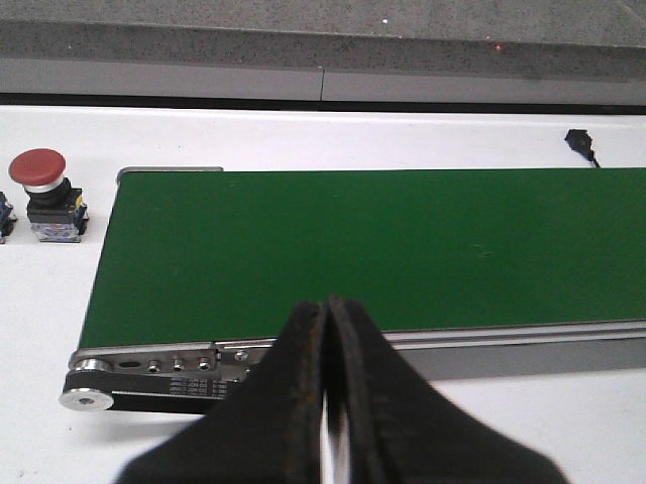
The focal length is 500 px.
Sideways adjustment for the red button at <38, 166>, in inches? Left: 8.2 inches
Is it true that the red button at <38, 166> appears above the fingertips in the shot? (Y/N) Y
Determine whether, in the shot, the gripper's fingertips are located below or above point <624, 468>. Above
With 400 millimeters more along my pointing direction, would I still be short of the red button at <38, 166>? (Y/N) N
